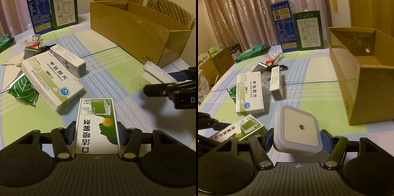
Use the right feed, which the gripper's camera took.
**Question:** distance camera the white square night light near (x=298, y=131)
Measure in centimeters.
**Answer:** 12.0 centimeters

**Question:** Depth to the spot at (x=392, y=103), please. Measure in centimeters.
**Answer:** 14.6 centimeters

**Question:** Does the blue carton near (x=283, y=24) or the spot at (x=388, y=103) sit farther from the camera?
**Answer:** the blue carton near (x=283, y=24)

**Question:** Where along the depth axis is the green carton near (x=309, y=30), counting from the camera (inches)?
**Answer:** 18.1 inches

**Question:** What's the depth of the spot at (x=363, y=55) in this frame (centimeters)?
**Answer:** 40.2 centimeters

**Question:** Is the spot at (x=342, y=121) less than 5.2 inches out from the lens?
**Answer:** no

